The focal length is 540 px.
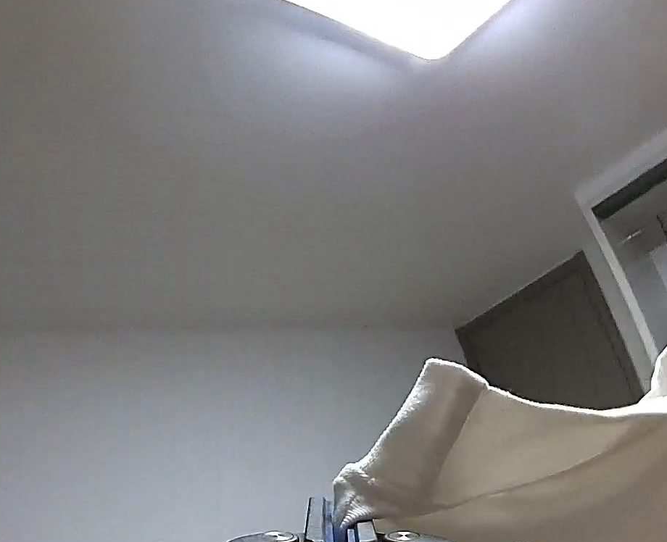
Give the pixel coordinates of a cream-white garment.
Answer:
(592, 459)

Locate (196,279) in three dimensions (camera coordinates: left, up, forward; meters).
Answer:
(0.481, -0.020, 1.913)

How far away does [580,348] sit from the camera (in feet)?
8.859

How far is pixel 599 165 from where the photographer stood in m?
2.063

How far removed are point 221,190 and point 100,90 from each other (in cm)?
52.5

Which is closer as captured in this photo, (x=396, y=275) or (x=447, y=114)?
(x=447, y=114)

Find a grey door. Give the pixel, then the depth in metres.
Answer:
(549, 336), 2.863 metres

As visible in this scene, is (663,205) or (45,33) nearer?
(45,33)

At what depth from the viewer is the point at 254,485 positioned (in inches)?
75.69

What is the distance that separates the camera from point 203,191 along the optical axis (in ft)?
5.115

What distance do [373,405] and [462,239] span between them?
0.858m

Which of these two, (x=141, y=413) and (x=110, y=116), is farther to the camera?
(x=141, y=413)

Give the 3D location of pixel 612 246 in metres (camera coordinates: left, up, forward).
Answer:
(-1.306, 0.168, 2.371)

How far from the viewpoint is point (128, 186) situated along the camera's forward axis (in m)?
1.438

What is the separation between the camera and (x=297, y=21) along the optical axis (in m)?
1.168

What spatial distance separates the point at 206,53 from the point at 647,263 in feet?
7.114

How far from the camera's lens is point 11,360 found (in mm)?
1673

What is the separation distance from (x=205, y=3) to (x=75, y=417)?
1.381m

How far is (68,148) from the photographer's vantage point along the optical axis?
124.1 centimetres
